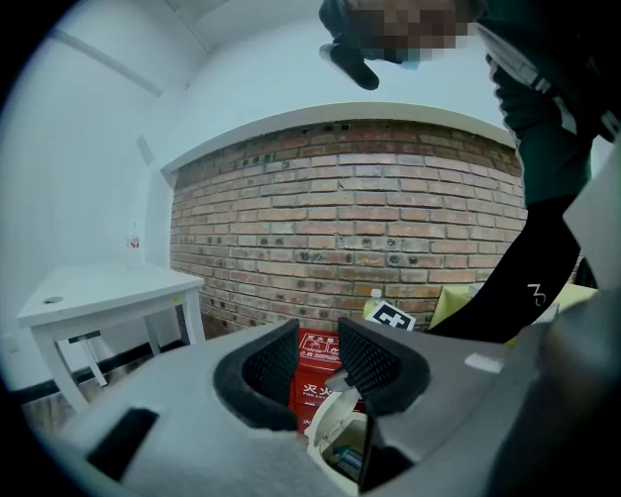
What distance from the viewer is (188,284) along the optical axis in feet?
1.40

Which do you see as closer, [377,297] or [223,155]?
[377,297]

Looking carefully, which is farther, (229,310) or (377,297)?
(229,310)

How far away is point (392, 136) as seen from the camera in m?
0.49

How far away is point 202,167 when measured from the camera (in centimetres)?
77.1

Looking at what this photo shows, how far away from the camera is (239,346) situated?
67 mm

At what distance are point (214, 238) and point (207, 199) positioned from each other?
243mm

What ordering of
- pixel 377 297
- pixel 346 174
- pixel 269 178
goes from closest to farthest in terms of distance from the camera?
pixel 377 297
pixel 346 174
pixel 269 178

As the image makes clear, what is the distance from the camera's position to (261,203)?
0.65 m

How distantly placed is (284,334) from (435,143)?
0.83 m

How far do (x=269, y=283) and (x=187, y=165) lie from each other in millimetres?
1053

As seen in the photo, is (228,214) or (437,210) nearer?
(437,210)

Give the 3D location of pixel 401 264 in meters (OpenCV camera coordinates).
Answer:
(0.339, 0.061, 0.502)

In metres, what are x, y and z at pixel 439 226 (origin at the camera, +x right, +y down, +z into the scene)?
(0.490, -0.085, 0.459)

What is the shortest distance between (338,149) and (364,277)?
1.773 ft

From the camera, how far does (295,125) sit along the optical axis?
54.3 centimetres

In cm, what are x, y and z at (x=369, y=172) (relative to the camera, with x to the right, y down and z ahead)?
(23.3, -30.0, 52.7)

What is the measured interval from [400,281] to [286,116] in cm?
79.6

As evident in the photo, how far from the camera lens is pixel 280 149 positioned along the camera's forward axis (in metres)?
0.62

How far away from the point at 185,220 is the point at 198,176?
0.30 m

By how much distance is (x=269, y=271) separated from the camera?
2.101 feet

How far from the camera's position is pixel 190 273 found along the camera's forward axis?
0.80m

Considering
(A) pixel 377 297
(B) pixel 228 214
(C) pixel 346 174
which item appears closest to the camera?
(A) pixel 377 297
